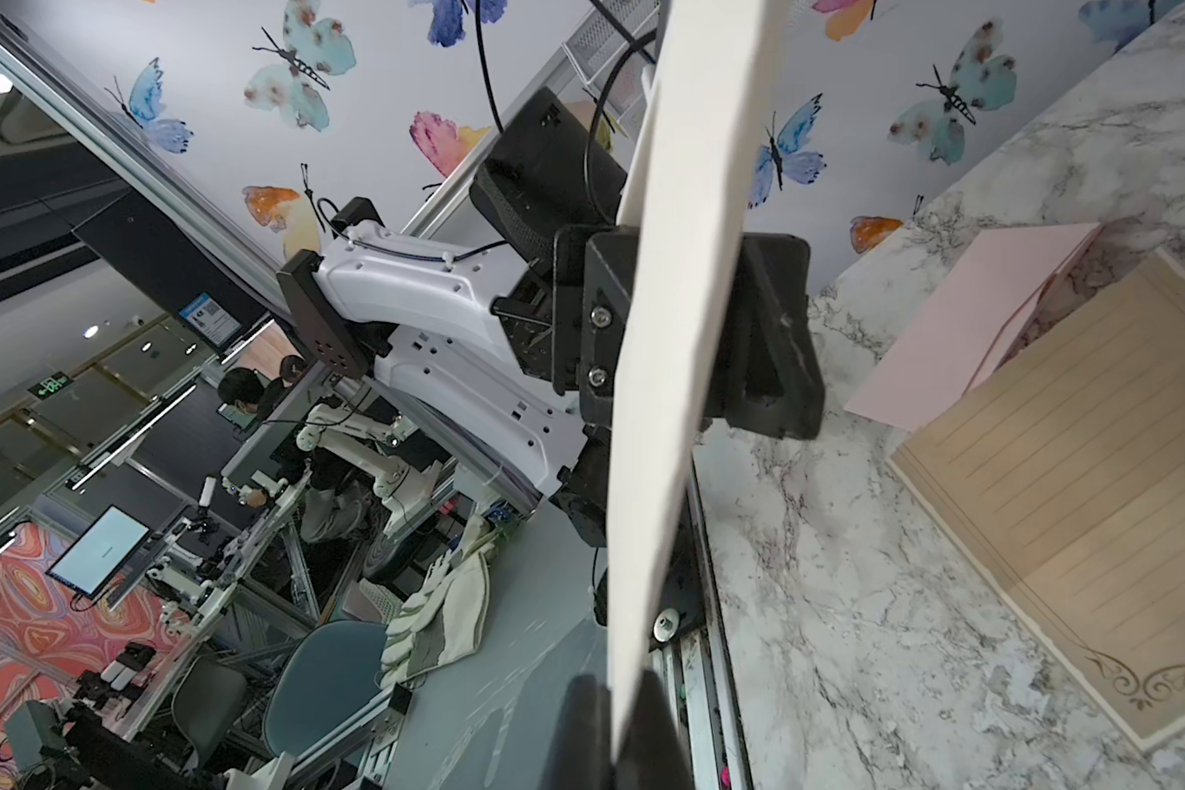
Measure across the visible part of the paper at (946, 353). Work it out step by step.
Physical span ~ 21.9 cm
Edges: (891, 424), (1046, 227)
Apparent span = sqrt((1046 - 891)**2 + (424 - 227)**2) = 251 px
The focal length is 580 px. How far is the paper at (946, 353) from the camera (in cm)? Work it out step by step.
Distance from the camera = focal length * physical span / apparent span = 580 * 21.9 / 251 = 50.6 cm
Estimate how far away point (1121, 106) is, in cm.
55.1
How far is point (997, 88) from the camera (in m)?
0.69
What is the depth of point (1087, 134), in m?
0.56
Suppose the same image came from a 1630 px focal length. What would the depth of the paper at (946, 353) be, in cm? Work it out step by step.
Distance from the camera = focal length * physical span / apparent span = 1630 * 21.9 / 251 = 142.2 cm
